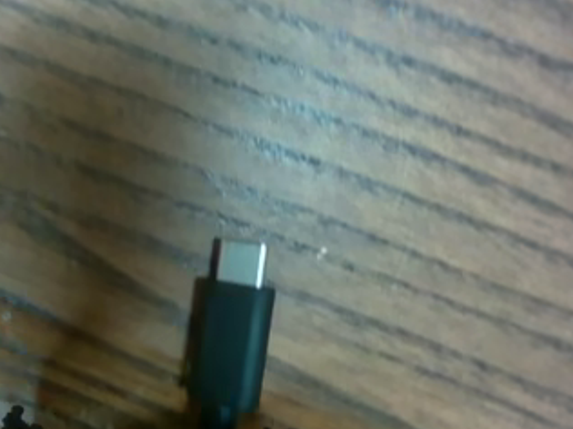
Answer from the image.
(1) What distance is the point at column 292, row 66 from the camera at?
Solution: 103 mm
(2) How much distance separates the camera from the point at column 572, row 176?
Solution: 118 mm
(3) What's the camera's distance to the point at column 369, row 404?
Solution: 111 mm
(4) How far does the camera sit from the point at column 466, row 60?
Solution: 111 mm
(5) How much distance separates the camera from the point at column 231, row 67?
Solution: 100 mm
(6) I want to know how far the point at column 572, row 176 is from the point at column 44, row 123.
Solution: 94 mm
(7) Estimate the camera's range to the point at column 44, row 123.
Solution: 92 mm
